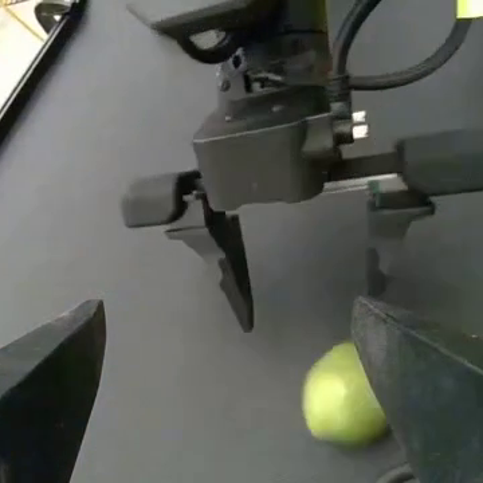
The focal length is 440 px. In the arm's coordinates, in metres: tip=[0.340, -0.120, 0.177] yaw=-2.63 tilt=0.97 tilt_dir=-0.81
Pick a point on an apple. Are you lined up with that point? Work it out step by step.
Apple: pixel (345, 416)
Going straight down, the gripper lands at: (308, 432)
Offset right in the image ~ 0.021 m
Offset up in the image ~ 0.004 m
Image right, in the arm's axes = (cos(yaw), sin(yaw)) = (cos(-2.63), sin(-2.63)) = (-0.872, -0.490)
Image up, in the arm's axes = (-sin(yaw), cos(yaw)) = (0.490, -0.872)
Move = offset right * image right + offset up * image up = 0.021 * (-0.872, -0.490) + 0.004 * (0.490, -0.872) = (-0.016, -0.014) m
Target = tip + move = (0.340, -0.120) + (-0.016, -0.014) = (0.324, -0.134) m
Length of the move = sqrt((-0.016)**2 + (-0.014)**2) = 0.021 m
Lined up (within 0.02 m)? 0.021 >= 0.02, so no
